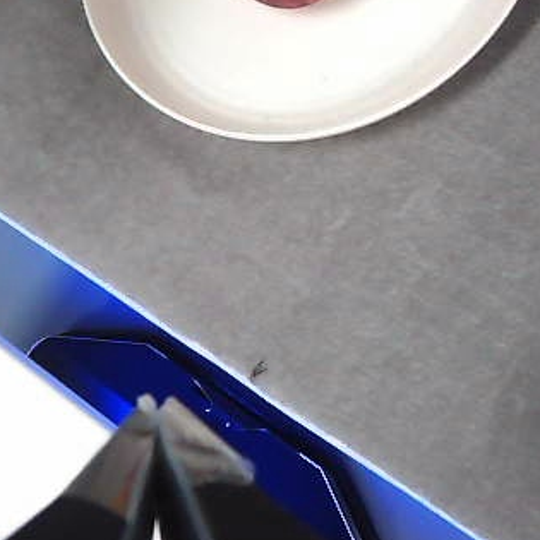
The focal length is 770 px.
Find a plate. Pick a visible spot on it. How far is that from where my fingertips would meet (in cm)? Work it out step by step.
Where the fingertips would meet: pixel (158, 424), depth ≈ 13.4 cm
Plate: pixel (239, 67), depth ≈ 35.7 cm
Ahead = object depth - fingertip depth = 35.7 - 13.4 = 22.3 cm
Right of the fingertips ≈ 3.7 cm
Down from the fingertips ≈ -12.2 cm
Total distance = sqrt(ahead^2 + right^2 + down^2) = sqrt(22.3^2 + 3.7^2 + (-12.2)^2) = 25.7 cm
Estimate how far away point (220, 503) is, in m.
0.095
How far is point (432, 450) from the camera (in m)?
0.307
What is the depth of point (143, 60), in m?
0.362
